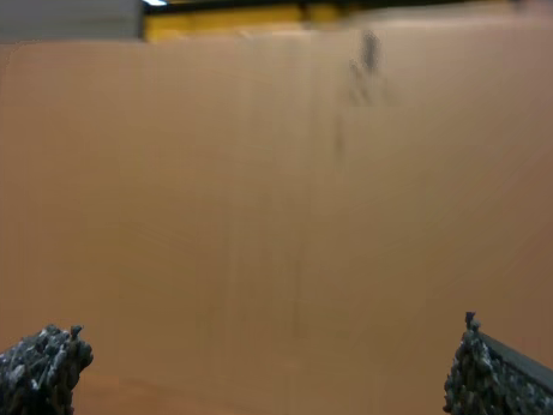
[request] Of point (236,326) and point (488,391), is the latter farther from the camera? Return a boolean.
[reply] False
[request] camera to point (397,378) longer than camera to point (113,68)? Return a boolean.
[reply] False
[request] Tell me how far into the scene point (102,246) sits, measured from the camera. Use centimetres.
[reply] 89
[request] Can you measure point (397,378) to point (113,68)? Use centimetres.
[reply] 88
[request] Give an estimate of the distance between point (236,326) and point (488,391). Use centimetres.
[reply] 74
[request] Please compute the straight-line distance between point (504,43) and point (396,287). Use centimetres.
[reply] 44
